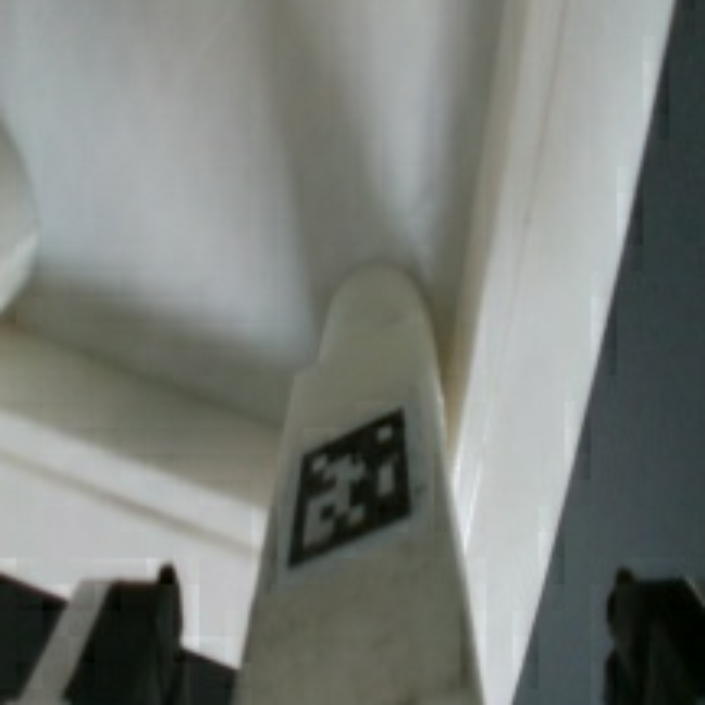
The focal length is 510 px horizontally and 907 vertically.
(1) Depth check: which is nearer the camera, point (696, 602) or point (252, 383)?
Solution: Point (696, 602).
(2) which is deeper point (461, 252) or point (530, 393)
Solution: Point (461, 252).
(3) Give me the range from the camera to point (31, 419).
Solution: 5.2 inches.
